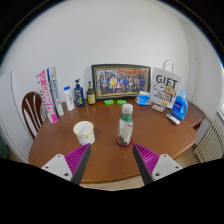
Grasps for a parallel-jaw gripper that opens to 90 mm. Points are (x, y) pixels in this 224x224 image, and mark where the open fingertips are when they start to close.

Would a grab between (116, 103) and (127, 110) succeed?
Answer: No

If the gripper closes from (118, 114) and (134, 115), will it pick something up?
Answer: Yes

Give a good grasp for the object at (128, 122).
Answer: [[118, 116], [134, 111]]

